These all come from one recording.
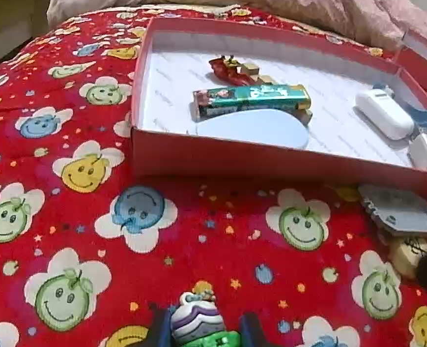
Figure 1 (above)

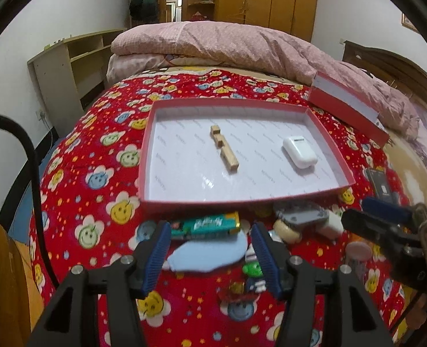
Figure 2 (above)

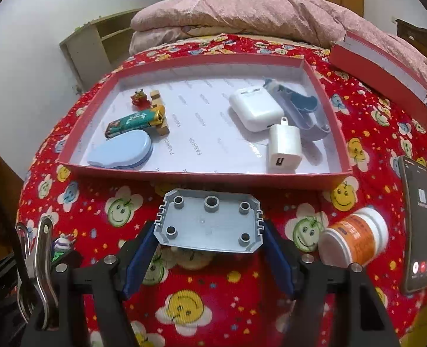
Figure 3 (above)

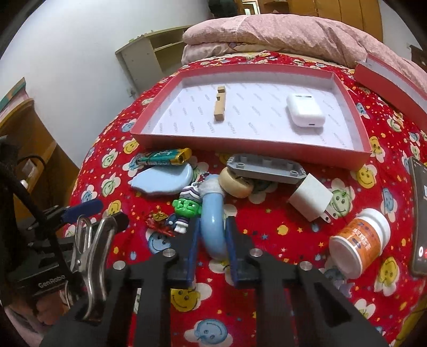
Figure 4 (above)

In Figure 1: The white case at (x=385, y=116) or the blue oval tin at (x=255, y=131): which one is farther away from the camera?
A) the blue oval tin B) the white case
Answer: B
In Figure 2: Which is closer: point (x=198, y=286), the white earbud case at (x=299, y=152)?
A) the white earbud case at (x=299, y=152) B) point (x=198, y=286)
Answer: B
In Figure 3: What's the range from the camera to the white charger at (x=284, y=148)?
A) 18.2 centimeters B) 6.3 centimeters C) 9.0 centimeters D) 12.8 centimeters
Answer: D
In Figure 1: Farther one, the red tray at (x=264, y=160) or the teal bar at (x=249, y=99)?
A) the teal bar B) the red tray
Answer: A
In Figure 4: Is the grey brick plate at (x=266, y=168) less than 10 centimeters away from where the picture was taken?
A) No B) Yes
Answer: A
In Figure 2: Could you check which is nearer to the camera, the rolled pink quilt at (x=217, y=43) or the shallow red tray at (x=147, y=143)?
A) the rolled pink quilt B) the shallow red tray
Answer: B
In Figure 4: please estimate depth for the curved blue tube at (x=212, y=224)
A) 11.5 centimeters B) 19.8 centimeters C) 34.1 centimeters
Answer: A
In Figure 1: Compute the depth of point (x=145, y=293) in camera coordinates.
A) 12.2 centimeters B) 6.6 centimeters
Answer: A
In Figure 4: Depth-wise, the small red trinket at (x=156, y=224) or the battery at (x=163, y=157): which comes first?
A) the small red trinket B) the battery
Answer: A
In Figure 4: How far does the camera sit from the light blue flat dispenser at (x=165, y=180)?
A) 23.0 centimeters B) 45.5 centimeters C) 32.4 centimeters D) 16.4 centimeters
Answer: D
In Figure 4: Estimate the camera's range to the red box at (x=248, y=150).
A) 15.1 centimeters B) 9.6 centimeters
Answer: A
